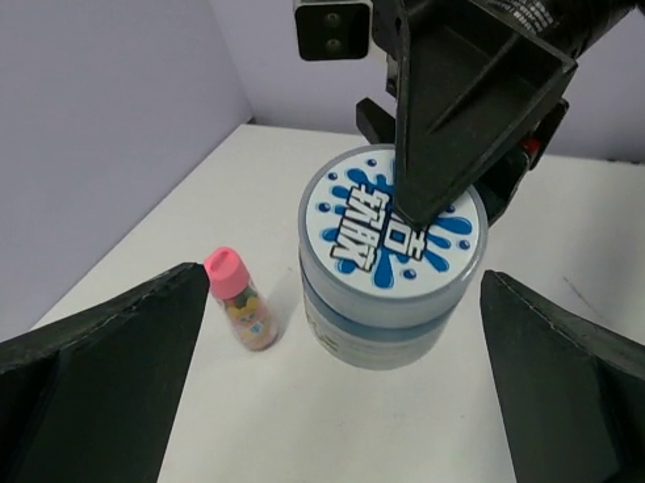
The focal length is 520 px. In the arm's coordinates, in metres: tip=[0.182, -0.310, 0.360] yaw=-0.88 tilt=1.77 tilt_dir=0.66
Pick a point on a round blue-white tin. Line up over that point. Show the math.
Round blue-white tin: at (385, 284)
Going straight down, the gripper lands at: (347, 302)
Gap right in the image ~ 0.011 m
Gap up in the image ~ 0.006 m
Image right, in the arm's axes = (cos(yaw), sin(yaw)) = (cos(-0.88), sin(-0.88)) = (0.637, -0.771)
Image up, in the arm's axes = (-sin(yaw), cos(yaw)) = (0.771, 0.637)
Move = gap right * image right + gap up * image up = 0.011 * (0.637, -0.771) + 0.006 * (0.771, 0.637) = (0.012, -0.005) m
Goal = tip + move = (0.182, -0.310) + (0.012, -0.005) = (0.194, -0.315) m
Length of the move = sqrt(0.012**2 + (-0.005)**2) = 0.013 m
Already lined up (within 0.02 m)? 0.013 < 0.02, so yes
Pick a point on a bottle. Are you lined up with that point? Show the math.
Bottle: at (231, 285)
Going straight down, the gripper lands at: (347, 302)
Gap right in the image ~ -0.168 m
Gap up in the image ~ 0.239 m
Image right, in the arm's axes = (cos(yaw), sin(yaw)) = (cos(-0.88), sin(-0.88)) = (0.637, -0.771)
Image up, in the arm's axes = (-sin(yaw), cos(yaw)) = (0.771, 0.637)
Move = gap right * image right + gap up * image up = -0.168 * (0.637, -0.771) + 0.239 * (0.771, 0.637) = (0.077, 0.282) m
Goal = tip + move = (0.182, -0.310) + (0.077, 0.282) = (0.259, -0.028) m
Length of the move = sqrt(0.077**2 + 0.282**2) = 0.292 m
Lined up (within 0.02 m)? 0.292 >= 0.02, so no
